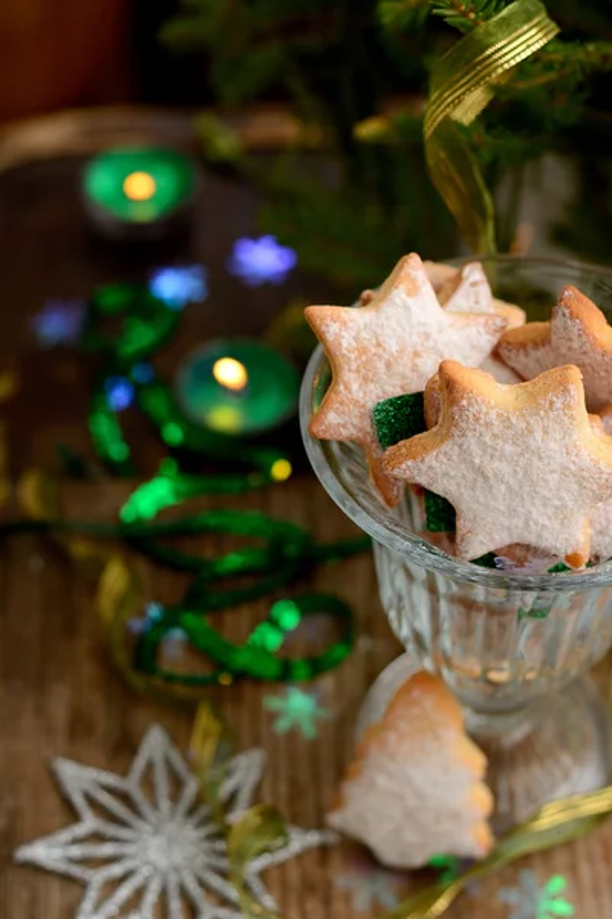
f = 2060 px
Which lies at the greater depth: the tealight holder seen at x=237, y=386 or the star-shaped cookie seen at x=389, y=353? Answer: The tealight holder.
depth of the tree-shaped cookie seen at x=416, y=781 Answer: About 59.2 centimetres.
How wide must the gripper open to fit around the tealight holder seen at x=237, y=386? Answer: About 4.4 centimetres.
